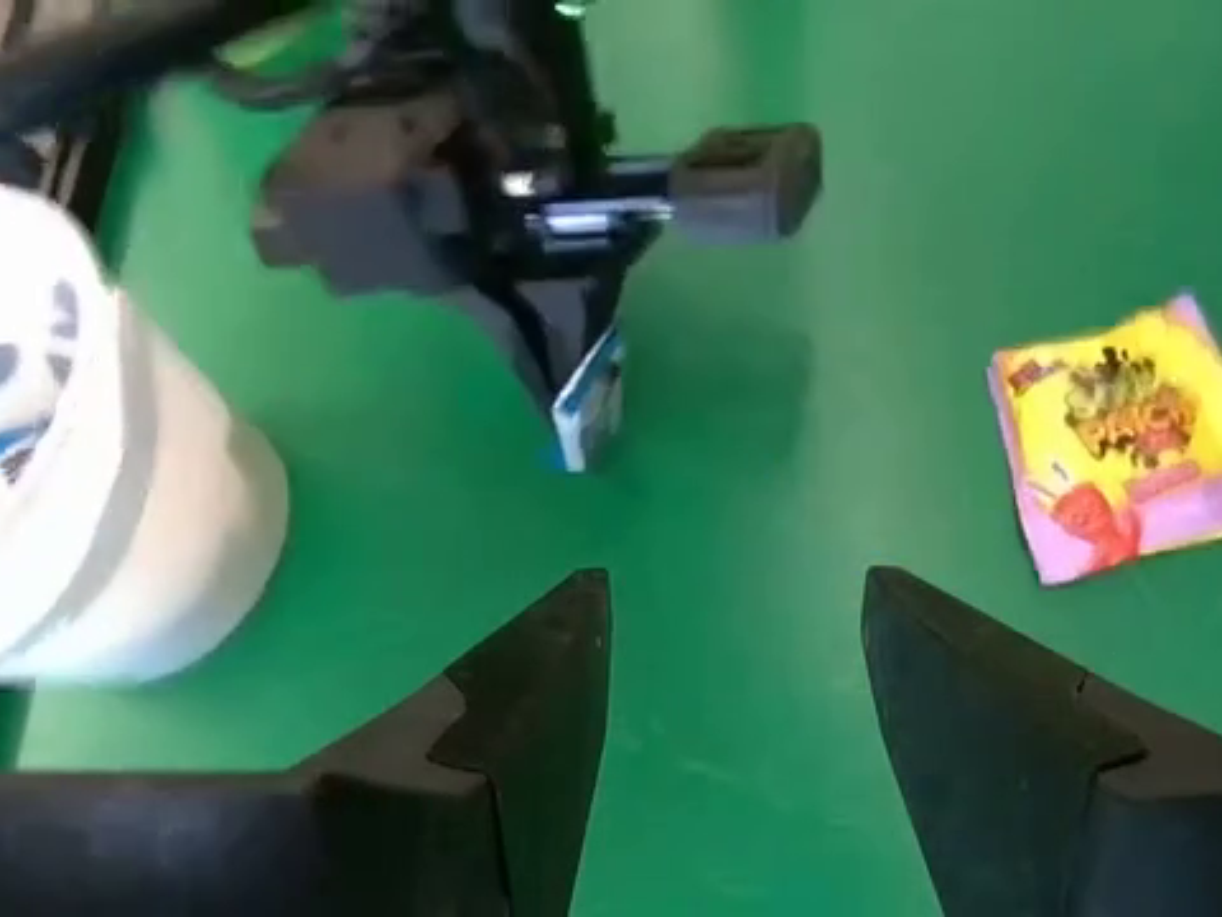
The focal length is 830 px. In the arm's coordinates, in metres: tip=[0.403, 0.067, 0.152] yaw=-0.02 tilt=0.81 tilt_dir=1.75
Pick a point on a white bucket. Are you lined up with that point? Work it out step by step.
White bucket: pixel (98, 582)
Where the gripper would land if lowered straight down: (817, 744)
Offset right in the image ≈ -0.187 m
Offset up in the image ≈ 0.037 m
Image right, in the arm's axes = (cos(yaw), sin(yaw)) = (cos(-0.02), sin(-0.02)) = (1.000, -0.020)
Image up, in the arm's axes = (-sin(yaw), cos(yaw)) = (0.020, 1.000)
Move = offset right × image right + offset up × image up = -0.187 × (1.000, -0.020) + 0.037 × (0.020, 1.000) = (-0.186, 0.041) m
New position = tip + move = (0.403, 0.067) + (-0.186, 0.041) = (0.217, 0.108) m
Length of the move = √((-0.186)² + 0.041²) = 0.190 m
Lined up (within 0.02 m)? 0.190 ≥ 0.02, so no
